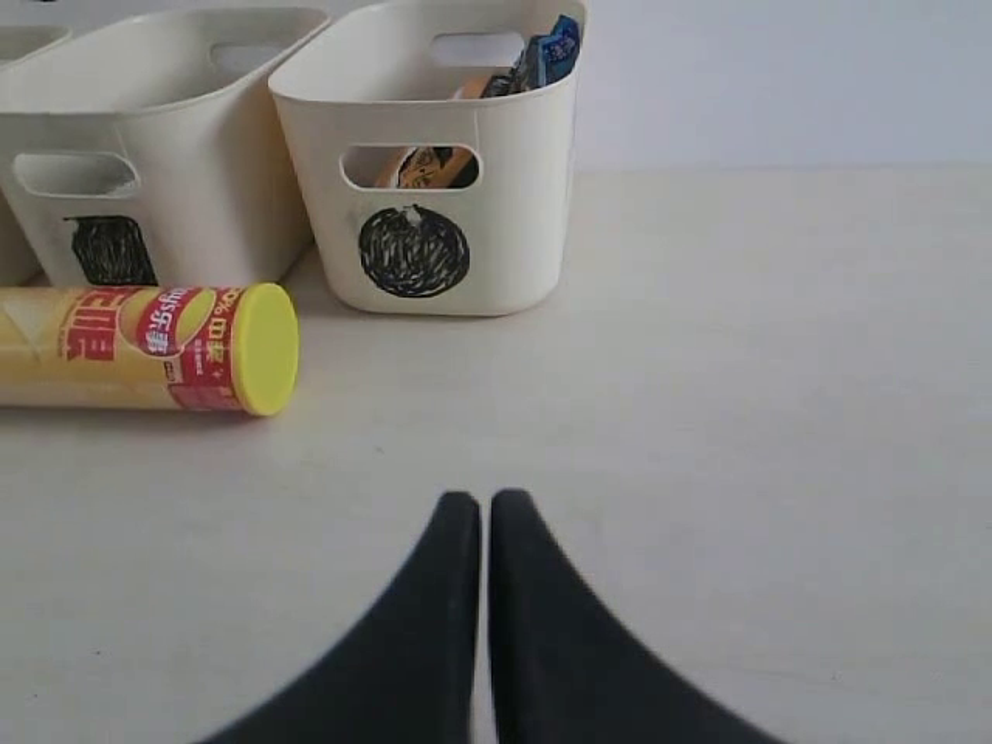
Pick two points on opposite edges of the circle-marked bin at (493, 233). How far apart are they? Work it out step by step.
True span ≈ 16.1 cm
Edge pixels: (293, 158), (571, 158)
Apparent span = 571 - 293 = 278 px
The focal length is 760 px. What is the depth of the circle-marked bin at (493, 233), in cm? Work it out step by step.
Distance = focal length × true span / apparent span = 760 × 16.1 / 278 = 44.0 cm
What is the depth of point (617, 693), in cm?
6.6
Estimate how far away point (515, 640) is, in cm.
7.7
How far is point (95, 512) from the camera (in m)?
0.371
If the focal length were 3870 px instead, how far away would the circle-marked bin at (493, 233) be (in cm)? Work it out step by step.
Distance = focal length × true span / apparent span = 3870 × 16.1 / 278 = 224.1 cm
